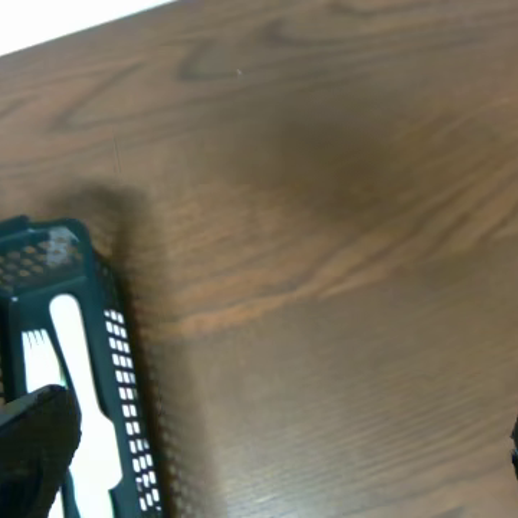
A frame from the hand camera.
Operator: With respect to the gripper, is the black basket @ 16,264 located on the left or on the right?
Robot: Hmm, left.
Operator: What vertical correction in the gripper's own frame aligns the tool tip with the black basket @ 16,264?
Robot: It's 8.2 cm down.
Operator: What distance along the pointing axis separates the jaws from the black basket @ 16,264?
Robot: I'd say 24.9 cm.
